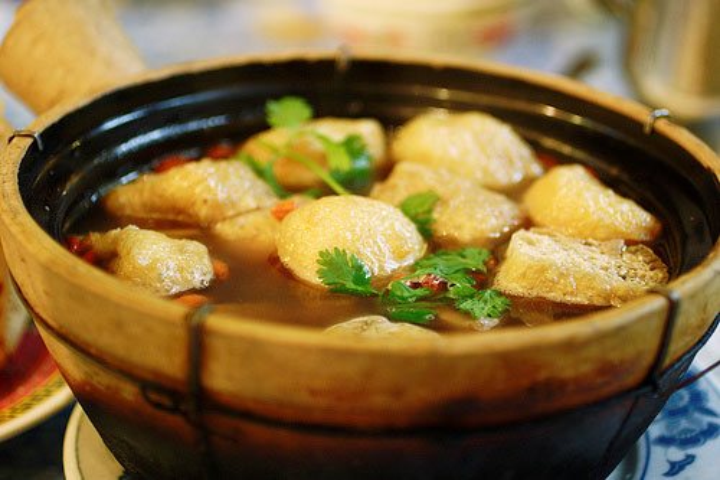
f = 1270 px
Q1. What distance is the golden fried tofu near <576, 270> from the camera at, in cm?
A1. 37.9 cm

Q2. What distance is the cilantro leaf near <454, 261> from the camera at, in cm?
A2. 39.0 cm

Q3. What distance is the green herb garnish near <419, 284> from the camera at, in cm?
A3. 38.1 cm

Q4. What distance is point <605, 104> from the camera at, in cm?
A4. 43.9 cm

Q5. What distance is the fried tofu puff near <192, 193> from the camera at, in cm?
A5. 41.6 cm

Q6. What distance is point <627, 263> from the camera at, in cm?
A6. 39.2 cm

